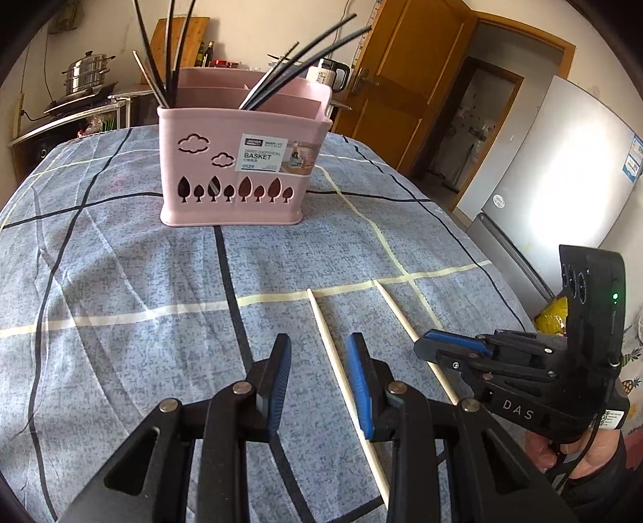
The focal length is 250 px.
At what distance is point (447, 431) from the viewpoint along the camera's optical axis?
0.06 m

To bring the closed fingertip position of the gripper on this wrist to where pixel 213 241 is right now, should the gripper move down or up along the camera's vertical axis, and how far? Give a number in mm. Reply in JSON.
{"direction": "up", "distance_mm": 64}

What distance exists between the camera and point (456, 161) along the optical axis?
3072mm

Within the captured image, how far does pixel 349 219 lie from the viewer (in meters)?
0.27

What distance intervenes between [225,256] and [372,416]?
0.528ft

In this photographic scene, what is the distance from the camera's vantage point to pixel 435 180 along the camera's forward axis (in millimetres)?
3095

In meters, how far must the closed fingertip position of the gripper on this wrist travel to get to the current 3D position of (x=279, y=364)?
0.04

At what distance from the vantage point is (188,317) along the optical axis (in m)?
0.14

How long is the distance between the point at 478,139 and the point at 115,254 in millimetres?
4362

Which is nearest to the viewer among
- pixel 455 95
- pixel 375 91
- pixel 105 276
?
pixel 105 276

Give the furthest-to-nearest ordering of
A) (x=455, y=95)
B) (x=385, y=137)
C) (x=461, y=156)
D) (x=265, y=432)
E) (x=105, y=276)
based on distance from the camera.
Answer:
1. (x=461, y=156)
2. (x=455, y=95)
3. (x=385, y=137)
4. (x=105, y=276)
5. (x=265, y=432)

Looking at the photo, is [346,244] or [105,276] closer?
[105,276]

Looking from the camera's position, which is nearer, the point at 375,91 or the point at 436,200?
the point at 375,91

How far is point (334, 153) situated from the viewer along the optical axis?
0.45m

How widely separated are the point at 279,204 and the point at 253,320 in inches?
4.76

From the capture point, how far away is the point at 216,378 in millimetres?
125

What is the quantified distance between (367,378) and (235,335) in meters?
0.09

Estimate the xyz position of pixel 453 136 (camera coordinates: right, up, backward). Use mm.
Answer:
(1941, 1996, -2715)

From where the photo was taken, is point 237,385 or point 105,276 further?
point 105,276

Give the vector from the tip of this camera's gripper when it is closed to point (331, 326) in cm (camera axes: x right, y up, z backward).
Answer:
(1.0, -0.1, -4.4)

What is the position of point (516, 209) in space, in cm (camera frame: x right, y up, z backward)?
(75.7, 25.7, -69.1)

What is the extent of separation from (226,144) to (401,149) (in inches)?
69.19

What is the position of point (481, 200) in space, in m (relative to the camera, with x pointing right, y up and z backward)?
(1.825, 0.851, -2.227)

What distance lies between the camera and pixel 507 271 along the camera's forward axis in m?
0.76

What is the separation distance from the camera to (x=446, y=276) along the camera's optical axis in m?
0.26

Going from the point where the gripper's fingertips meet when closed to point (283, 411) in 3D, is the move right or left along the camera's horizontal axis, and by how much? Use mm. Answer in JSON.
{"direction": "left", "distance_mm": 19}
